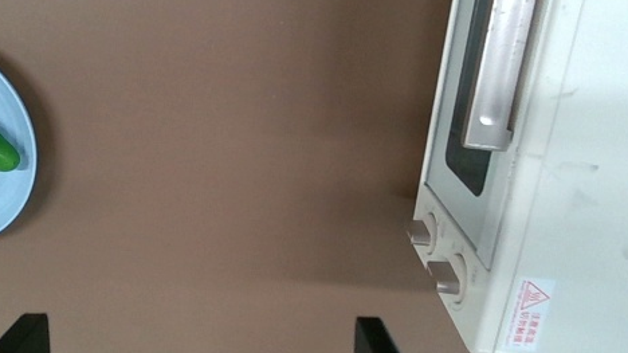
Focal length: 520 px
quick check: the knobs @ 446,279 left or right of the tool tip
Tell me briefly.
Going by the photo, right.
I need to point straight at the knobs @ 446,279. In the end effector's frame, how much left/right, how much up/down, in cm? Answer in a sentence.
The gripper should go 15.9 centimetres to the right and 8.1 centimetres down.
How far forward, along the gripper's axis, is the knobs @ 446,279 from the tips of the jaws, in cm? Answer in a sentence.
The knobs @ 446,279 are 22.2 centimetres ahead.
